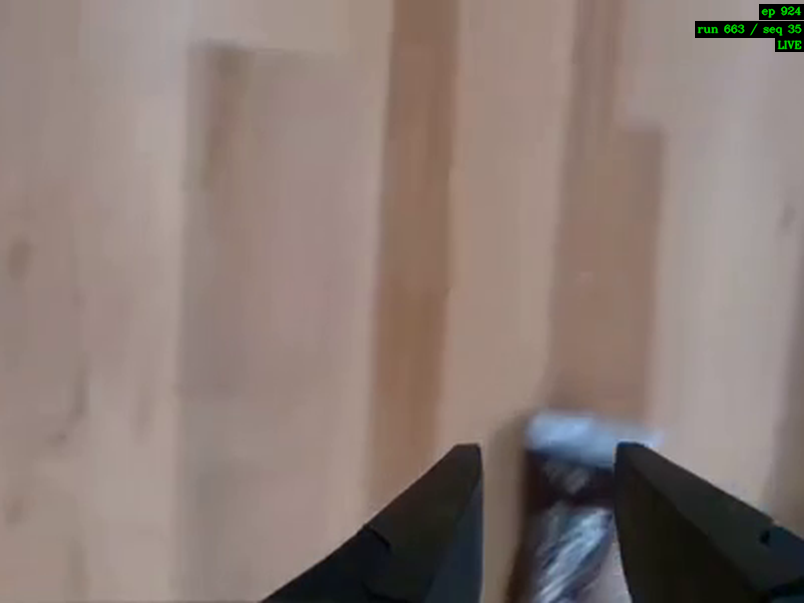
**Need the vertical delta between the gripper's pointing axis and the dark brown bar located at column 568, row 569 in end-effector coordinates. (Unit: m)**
down: 0.055

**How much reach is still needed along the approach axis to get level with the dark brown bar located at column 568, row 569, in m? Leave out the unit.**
0.043

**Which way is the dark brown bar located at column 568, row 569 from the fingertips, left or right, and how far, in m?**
right: 0.007

